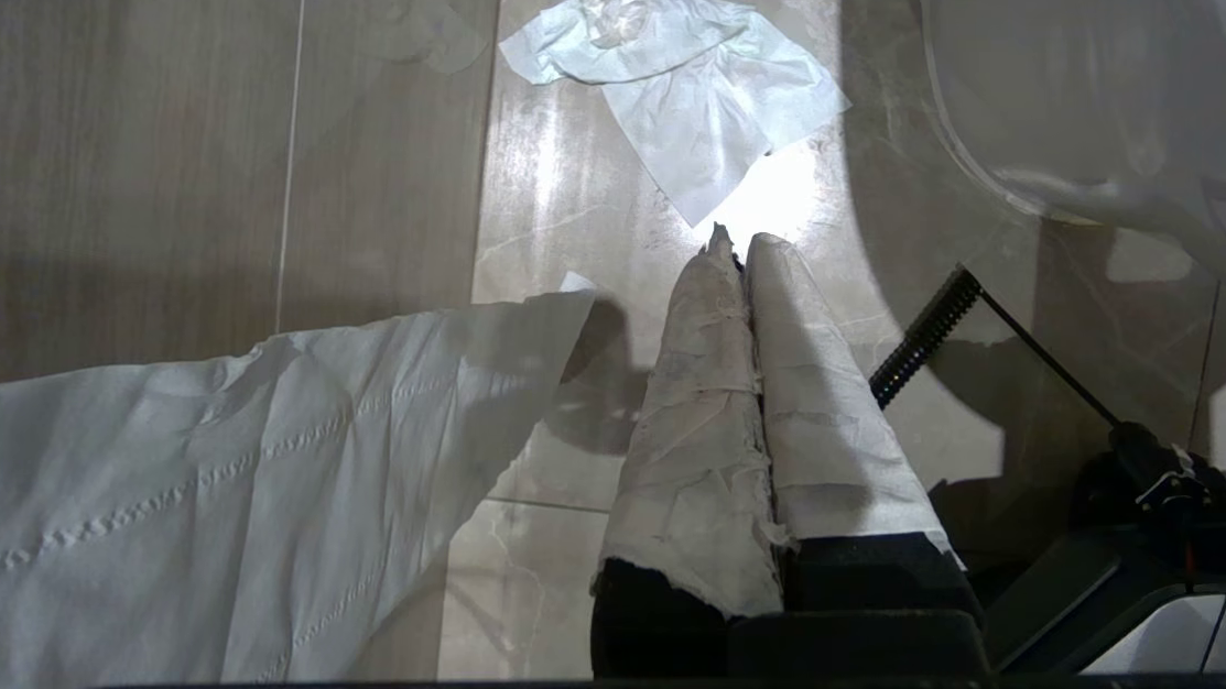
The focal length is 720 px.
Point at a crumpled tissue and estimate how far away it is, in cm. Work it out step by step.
Location: (673, 83)
Edges: (622, 133), (735, 2)
Size in the image = √((735 - 622)² + (133 - 2)²) = 173 px
Real size ≈ 13.8 cm
Distance = focal length · real size / size in the image = 720 · 13.8 / 173 = 57.4 cm
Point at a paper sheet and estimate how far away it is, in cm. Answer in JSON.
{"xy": [242, 470], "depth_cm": 13.1}
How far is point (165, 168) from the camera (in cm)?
24.4
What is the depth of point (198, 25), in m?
0.249
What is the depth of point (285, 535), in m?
0.153
